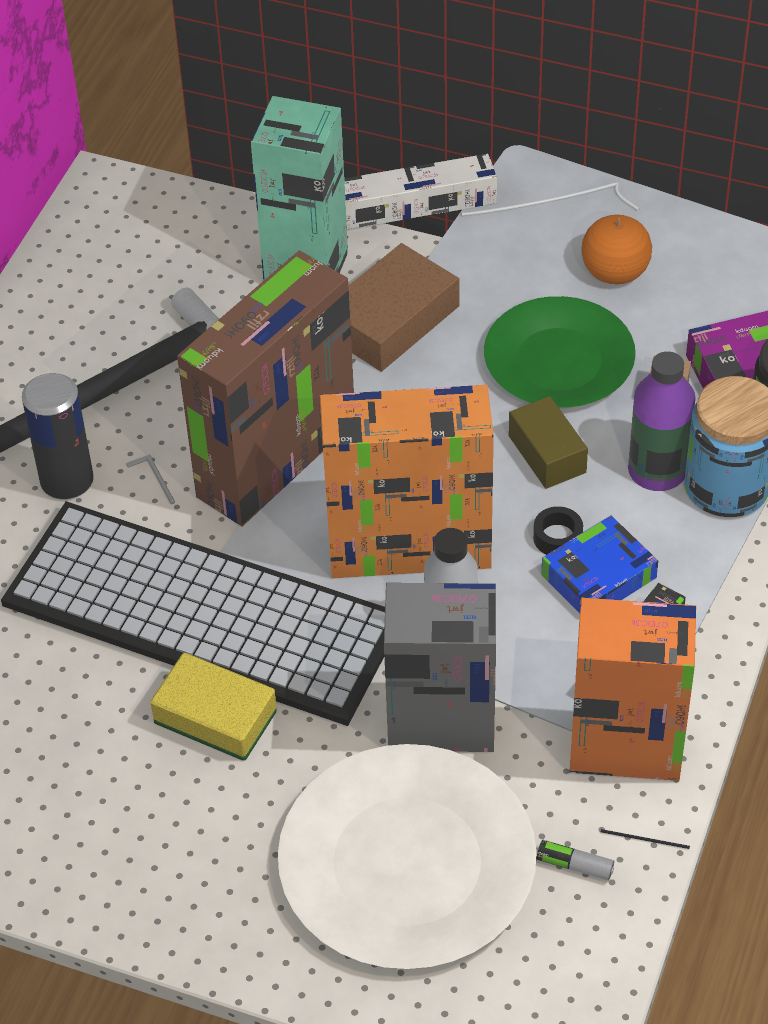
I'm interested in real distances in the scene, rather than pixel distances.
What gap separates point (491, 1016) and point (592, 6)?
1185 millimetres

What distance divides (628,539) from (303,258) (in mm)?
406

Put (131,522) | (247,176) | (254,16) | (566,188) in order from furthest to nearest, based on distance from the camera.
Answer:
1. (247,176)
2. (254,16)
3. (566,188)
4. (131,522)

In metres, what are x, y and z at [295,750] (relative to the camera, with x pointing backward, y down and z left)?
(-2.149, 0.215, 0.080)

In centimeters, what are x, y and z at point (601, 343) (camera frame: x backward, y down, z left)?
(-244.1, -17.3, -22.3)

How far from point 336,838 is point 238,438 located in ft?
1.277

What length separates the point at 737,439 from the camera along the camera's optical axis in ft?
7.252

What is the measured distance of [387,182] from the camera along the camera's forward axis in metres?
2.550

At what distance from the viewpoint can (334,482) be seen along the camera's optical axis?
2.156m

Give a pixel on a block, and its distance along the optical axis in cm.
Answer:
(548, 442), 231.6 cm

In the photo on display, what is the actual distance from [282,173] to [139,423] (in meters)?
0.289

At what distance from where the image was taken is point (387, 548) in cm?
223.6

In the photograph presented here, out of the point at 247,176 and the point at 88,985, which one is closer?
the point at 88,985

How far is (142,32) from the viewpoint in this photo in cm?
374.8

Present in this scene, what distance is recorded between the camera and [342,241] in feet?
8.229

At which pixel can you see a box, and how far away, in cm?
[632,688], 201.2 cm

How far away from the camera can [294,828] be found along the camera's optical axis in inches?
81.87

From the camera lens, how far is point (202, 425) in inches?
87.74

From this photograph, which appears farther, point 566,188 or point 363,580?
point 566,188
